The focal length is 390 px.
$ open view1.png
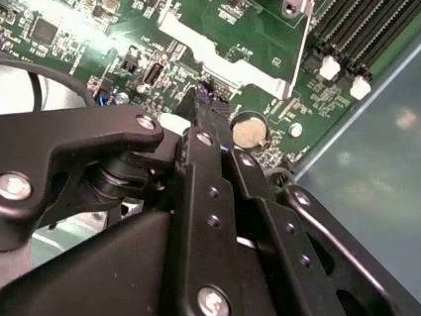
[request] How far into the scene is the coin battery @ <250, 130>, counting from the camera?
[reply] 0.225 m
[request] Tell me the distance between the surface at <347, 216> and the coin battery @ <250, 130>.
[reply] 0.067 m
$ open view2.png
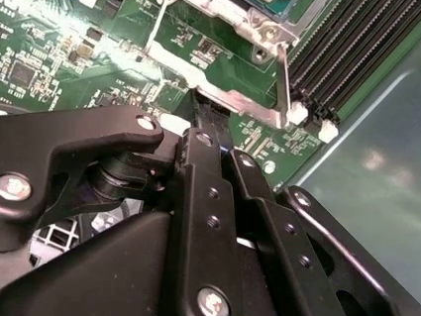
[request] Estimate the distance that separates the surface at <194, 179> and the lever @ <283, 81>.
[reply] 0.118 m
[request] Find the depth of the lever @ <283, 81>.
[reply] 0.199 m
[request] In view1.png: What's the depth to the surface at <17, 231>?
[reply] 0.065 m
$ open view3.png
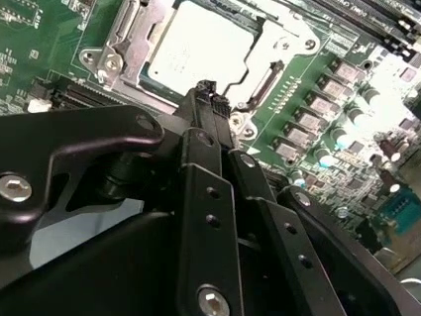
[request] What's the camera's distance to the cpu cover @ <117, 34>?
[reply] 0.178 m
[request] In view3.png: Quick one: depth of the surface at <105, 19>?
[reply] 0.181 m
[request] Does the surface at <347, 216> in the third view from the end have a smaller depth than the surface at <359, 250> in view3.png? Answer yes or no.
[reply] no
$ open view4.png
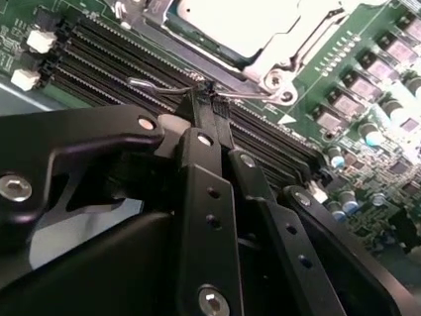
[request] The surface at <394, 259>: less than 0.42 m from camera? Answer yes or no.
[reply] yes
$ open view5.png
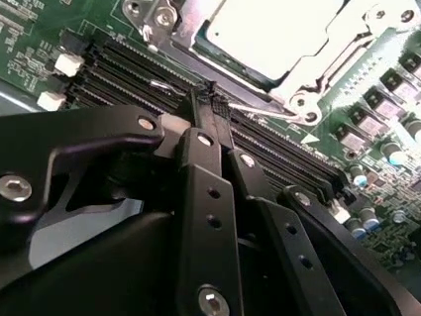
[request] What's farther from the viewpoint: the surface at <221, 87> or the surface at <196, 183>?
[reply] the surface at <221, 87>
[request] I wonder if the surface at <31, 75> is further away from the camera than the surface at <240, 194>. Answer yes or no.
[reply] yes
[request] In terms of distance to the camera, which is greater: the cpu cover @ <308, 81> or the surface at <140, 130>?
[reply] the cpu cover @ <308, 81>
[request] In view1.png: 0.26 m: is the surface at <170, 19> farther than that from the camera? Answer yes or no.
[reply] no
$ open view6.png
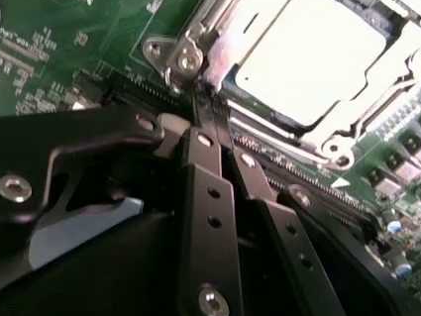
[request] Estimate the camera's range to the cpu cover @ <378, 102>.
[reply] 0.155 m
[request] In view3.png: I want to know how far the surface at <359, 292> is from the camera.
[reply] 0.102 m
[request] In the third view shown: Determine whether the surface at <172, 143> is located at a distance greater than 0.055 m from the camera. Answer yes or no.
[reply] yes
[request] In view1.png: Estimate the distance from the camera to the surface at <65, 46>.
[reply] 0.196 m
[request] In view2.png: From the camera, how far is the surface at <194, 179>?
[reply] 0.097 m
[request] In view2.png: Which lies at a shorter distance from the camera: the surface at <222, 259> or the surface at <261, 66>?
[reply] the surface at <222, 259>
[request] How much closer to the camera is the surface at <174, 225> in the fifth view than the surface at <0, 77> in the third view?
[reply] 0.109 m
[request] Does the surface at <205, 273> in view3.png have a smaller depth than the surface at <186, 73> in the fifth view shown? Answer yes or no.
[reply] yes
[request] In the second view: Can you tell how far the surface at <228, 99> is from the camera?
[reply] 0.165 m
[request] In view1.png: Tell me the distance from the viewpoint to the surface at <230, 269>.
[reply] 0.074 m
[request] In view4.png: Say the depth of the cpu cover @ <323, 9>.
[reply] 0.156 m
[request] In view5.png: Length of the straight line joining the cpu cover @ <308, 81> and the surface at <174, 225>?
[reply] 0.110 m
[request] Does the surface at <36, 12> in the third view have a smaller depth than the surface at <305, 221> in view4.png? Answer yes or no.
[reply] no
